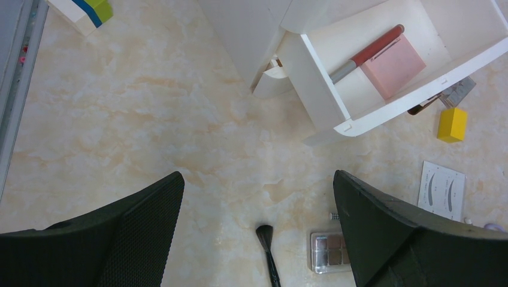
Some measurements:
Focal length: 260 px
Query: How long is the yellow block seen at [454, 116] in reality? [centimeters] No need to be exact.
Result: 6cm.
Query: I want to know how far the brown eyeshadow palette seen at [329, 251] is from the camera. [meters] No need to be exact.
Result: 0.35m.
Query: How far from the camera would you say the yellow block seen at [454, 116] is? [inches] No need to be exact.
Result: 16in.
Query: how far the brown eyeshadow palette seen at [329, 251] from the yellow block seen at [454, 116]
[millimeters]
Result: 294mm.
